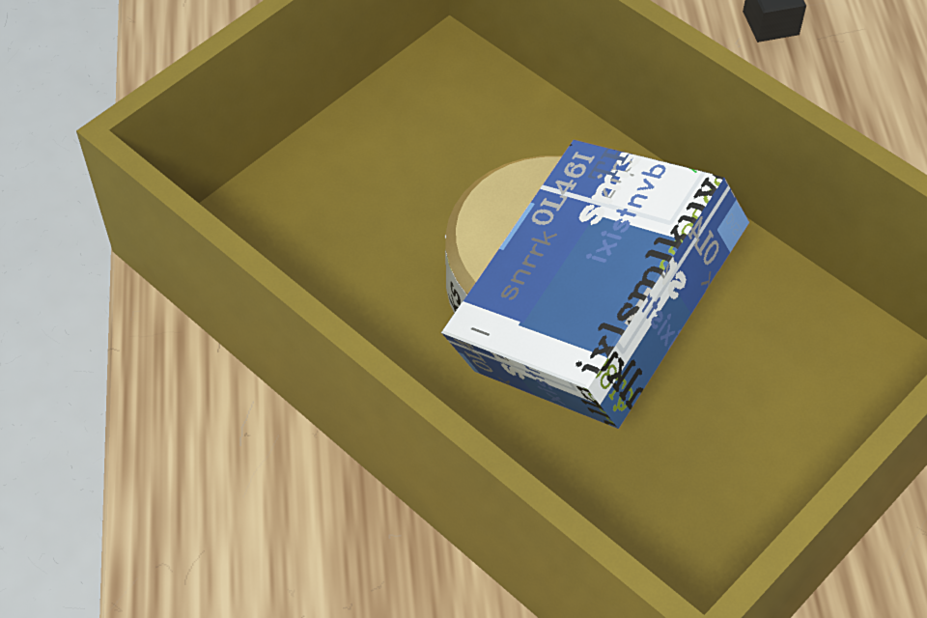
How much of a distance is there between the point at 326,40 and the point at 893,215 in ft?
0.80

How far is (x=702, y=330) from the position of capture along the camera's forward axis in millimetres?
628

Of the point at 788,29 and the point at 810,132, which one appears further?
the point at 788,29

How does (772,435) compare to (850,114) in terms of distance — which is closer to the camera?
(772,435)

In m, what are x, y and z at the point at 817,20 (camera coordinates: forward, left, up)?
(0.730, -0.162, 0.132)

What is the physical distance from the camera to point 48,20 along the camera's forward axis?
1.67 metres

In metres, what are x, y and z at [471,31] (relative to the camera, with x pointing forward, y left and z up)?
(0.722, -0.004, 0.126)

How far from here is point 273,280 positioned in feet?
1.82

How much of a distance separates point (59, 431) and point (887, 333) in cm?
92.2

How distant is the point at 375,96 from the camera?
2.295ft

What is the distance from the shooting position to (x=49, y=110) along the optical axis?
159.6 cm

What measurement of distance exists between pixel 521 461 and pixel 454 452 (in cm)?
7.8

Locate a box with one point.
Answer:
(598, 279)

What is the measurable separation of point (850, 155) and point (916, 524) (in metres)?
0.14

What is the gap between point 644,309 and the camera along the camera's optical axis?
1.744 ft

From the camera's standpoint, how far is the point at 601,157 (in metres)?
0.58

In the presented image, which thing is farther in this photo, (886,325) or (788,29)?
(788,29)

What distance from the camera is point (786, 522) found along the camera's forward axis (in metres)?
0.58
